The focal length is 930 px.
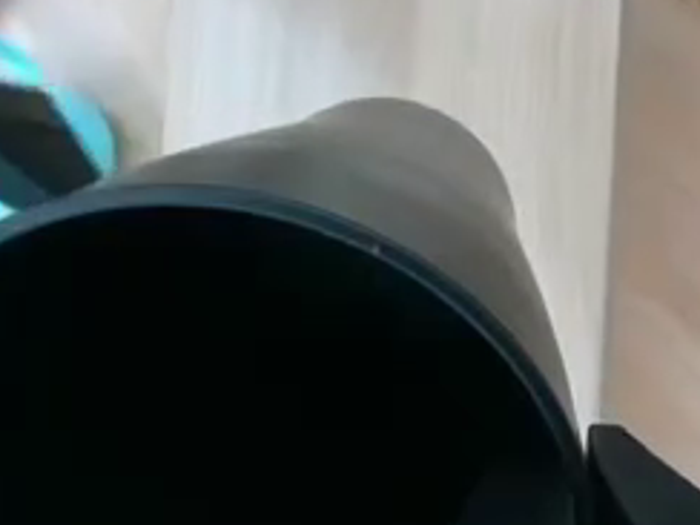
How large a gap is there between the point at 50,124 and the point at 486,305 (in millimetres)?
190

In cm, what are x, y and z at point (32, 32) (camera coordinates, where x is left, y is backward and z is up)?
(21.4, -68.7, 15.7)

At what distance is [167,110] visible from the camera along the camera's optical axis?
0.405m

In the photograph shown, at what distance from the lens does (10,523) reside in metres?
0.126

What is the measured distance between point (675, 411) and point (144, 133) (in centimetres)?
37.7

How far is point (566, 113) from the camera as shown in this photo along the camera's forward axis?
0.304 meters

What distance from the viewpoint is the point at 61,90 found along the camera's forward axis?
2.037 feet

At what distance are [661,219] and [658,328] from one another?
5.2cm

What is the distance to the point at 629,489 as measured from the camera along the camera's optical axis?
0.083 metres

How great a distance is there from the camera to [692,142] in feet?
1.380

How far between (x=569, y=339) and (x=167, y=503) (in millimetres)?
179

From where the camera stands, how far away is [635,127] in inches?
17.22

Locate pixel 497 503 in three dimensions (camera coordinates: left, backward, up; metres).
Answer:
(-0.013, -0.082, -0.022)

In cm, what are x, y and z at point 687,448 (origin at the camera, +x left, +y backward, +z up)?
(-15.7, -41.2, -8.7)

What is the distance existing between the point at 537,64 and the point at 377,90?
0.064 metres

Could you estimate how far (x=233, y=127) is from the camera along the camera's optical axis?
1.260 ft

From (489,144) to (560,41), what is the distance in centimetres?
4.2

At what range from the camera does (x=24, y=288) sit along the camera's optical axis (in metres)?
0.122
